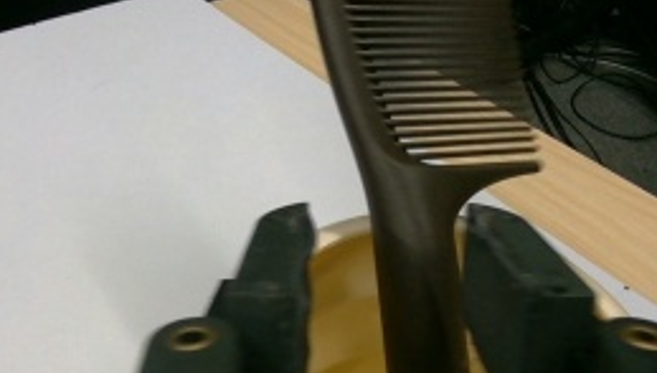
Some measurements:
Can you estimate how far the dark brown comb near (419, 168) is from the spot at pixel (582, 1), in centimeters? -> 191.4cm
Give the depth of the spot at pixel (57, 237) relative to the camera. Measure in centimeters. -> 25.8cm
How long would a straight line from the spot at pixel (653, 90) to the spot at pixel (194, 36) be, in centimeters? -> 159.0cm
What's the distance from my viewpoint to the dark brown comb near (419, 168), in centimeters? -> 9.5cm
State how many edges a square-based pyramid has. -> 8 edges
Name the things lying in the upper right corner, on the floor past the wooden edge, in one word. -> Cables
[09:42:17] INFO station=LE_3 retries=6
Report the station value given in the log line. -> LE_3
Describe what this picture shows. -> A dark comb stands upright between two black gripper fingers, with a yellowish round object behind it on a white surface with a wooden edge, and black cables in the background.
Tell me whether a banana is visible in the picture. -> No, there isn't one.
